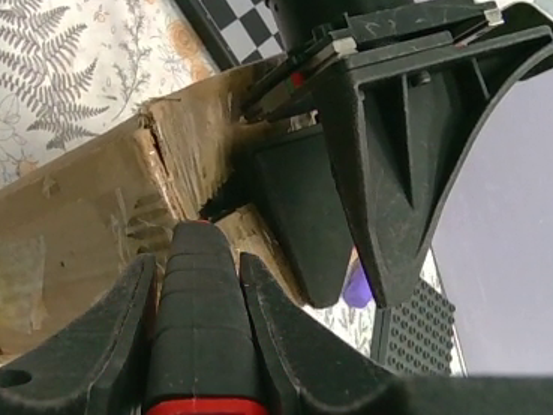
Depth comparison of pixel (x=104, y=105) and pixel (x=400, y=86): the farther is pixel (x=104, y=105).
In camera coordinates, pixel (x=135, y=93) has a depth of 0.493m.
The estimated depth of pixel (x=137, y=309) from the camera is 0.103m.
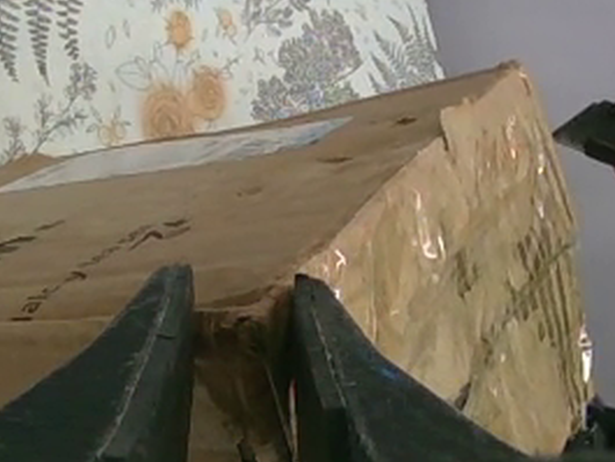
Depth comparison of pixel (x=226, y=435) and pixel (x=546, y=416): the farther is pixel (x=546, y=416).
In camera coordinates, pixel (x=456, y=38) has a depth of 0.809m.
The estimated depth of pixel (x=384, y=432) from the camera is 0.083m.
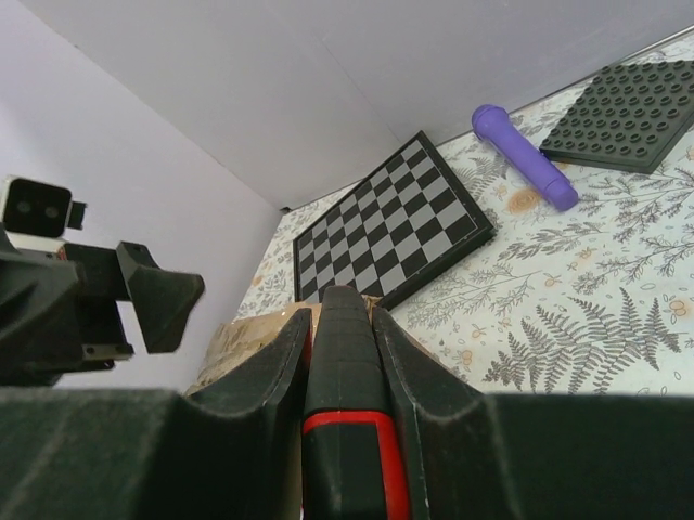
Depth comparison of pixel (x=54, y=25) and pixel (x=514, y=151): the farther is pixel (x=54, y=25).
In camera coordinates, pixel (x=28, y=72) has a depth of 0.733m.
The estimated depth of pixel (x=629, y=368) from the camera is 0.323m.
